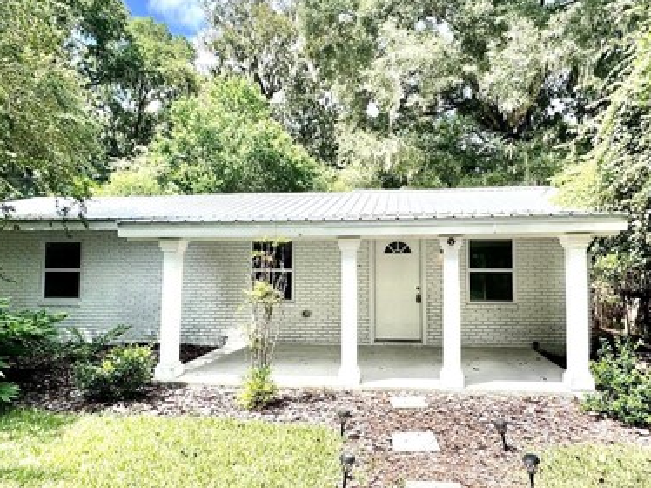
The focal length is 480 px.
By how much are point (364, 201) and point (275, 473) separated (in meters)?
6.20

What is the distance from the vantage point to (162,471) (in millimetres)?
4403

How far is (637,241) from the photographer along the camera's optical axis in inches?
314

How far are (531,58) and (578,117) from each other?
9.10ft

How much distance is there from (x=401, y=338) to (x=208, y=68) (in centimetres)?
2217

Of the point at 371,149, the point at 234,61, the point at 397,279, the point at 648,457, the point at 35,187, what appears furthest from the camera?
the point at 234,61

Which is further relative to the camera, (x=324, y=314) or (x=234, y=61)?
(x=234, y=61)

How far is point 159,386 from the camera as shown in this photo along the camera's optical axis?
7317 millimetres

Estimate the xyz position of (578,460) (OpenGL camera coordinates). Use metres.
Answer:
(2.43, -2.07, -4.44)

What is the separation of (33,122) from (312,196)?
559 cm

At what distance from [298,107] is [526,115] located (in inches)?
469

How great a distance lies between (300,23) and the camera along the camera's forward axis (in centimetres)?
2086

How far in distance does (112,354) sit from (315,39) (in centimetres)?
1676

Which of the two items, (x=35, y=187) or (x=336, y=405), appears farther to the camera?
(x=35, y=187)

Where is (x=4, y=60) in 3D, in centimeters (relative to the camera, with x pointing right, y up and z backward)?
(-400, 230, -630)

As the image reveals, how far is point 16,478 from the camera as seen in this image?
4.36 meters

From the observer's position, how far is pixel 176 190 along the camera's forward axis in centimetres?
1933

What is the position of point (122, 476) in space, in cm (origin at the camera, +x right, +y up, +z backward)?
(-176, -204, -432)

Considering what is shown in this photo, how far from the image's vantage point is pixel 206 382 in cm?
742

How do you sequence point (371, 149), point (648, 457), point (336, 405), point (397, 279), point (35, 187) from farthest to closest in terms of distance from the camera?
point (371, 149) → point (35, 187) → point (397, 279) → point (336, 405) → point (648, 457)

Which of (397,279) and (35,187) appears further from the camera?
(35,187)

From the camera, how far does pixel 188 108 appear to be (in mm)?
19831

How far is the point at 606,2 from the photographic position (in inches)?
560
